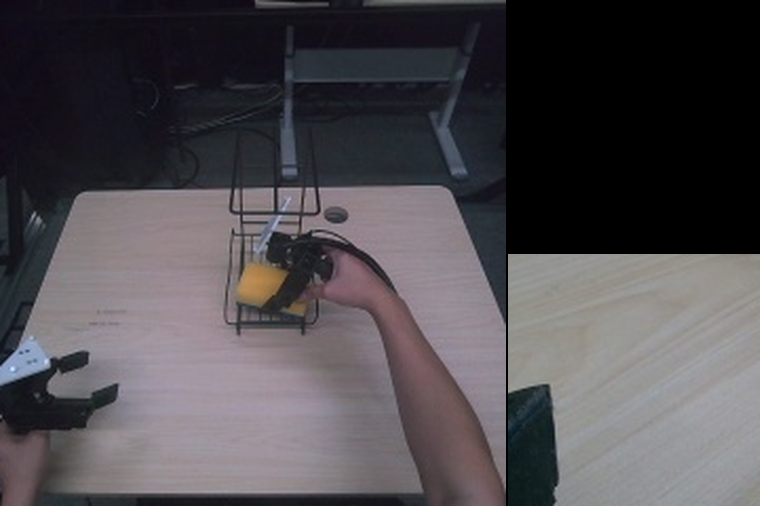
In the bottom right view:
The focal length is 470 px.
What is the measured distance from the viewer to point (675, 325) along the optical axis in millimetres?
233

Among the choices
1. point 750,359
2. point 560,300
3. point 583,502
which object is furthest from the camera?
point 560,300

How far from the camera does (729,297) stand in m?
0.25

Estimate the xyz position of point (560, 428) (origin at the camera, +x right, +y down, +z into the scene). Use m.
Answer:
(-0.028, 0.019, 0.189)

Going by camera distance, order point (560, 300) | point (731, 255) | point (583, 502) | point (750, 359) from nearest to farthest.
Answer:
point (583, 502) → point (750, 359) → point (560, 300) → point (731, 255)

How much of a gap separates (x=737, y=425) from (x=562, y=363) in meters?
0.08

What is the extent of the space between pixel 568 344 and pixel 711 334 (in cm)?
6.9

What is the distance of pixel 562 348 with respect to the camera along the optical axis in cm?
21.8

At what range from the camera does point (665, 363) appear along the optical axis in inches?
8.45

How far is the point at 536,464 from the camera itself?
0.09 m

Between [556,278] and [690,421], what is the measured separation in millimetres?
113

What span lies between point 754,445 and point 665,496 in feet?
0.14

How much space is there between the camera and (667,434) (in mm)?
189

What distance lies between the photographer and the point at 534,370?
20.9 cm

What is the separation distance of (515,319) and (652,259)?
8.7 cm

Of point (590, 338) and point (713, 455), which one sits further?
point (590, 338)

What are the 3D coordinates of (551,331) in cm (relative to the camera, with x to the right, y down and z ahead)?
(-3.8, -2.3, 22.6)

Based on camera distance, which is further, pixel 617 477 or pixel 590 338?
pixel 590 338

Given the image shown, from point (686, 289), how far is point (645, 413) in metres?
0.09

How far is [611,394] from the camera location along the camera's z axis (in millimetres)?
202

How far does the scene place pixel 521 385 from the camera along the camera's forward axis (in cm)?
20.3

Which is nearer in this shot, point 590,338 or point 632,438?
point 632,438

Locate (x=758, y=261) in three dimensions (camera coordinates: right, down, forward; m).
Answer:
(0.076, -0.072, 0.274)
